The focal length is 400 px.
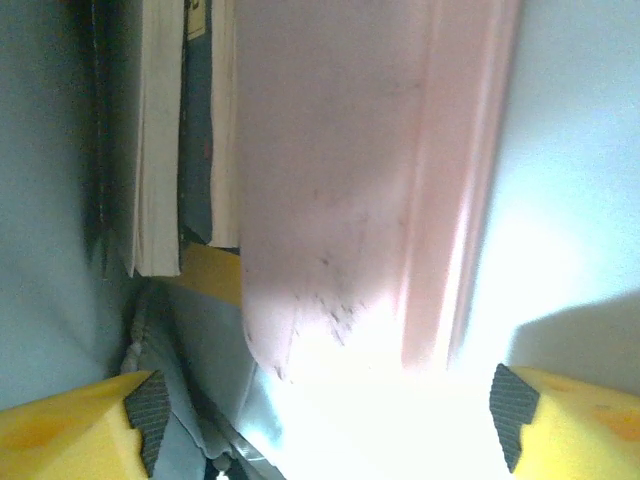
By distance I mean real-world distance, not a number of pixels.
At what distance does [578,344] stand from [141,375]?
0.103 m

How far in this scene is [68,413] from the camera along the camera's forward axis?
0.229ft

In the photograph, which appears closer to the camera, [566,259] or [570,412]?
[570,412]

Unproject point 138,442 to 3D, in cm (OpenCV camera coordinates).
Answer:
(-3.7, 4.1, 8.1)

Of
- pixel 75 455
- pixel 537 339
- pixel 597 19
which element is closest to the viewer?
pixel 75 455

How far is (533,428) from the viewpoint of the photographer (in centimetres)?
7.5

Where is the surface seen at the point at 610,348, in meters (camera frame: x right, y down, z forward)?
(0.068, 0.024, 0.091)

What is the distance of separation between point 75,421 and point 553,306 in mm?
107

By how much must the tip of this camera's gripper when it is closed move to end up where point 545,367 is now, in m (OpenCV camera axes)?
(0.057, -0.002, 0.009)

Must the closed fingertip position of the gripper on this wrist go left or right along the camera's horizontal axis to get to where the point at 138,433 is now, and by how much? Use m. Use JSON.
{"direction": "left", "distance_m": 0.039}

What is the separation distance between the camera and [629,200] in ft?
0.277

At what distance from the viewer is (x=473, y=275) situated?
0.111m

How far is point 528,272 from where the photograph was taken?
102 mm

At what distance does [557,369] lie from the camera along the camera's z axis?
10.0 cm

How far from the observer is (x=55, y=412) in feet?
0.232

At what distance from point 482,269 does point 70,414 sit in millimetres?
101

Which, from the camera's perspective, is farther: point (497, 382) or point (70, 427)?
point (497, 382)

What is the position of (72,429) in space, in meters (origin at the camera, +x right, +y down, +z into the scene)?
(-0.041, 0.031, 0.064)

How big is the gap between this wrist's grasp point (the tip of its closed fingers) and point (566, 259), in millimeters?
65

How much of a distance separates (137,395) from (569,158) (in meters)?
0.108

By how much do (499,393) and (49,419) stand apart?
9.1 centimetres

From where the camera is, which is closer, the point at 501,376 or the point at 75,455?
the point at 75,455

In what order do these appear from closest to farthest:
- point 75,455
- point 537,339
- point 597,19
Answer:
point 75,455 → point 597,19 → point 537,339

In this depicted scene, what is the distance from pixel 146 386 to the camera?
0.083 meters

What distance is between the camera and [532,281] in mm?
101

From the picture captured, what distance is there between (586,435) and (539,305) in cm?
4.5
